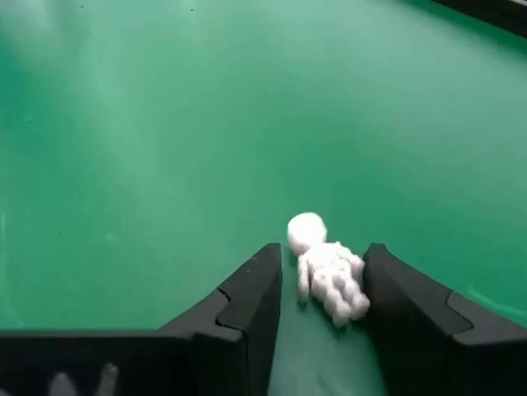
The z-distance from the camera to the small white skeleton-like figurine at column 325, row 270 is 4.0 in.
